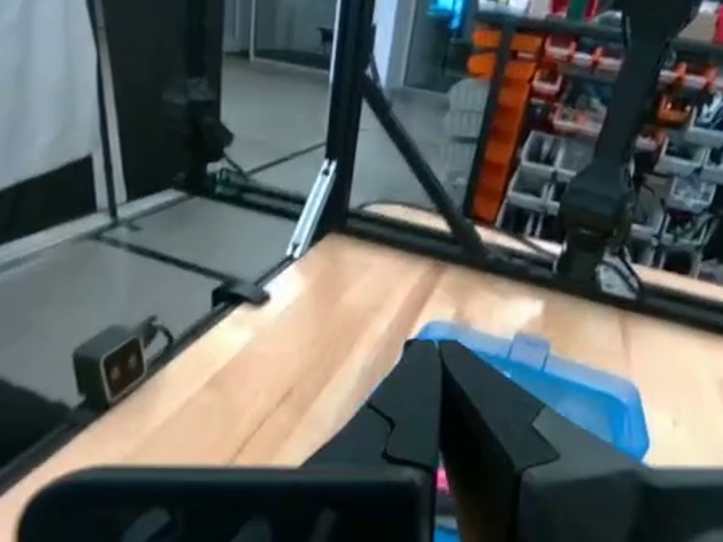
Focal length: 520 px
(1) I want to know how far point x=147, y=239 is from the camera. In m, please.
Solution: 2.55 meters
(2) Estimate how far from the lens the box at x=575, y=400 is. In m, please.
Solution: 0.51 meters
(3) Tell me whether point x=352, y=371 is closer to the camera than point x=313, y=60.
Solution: yes
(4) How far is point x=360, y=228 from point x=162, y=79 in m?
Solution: 2.42 meters
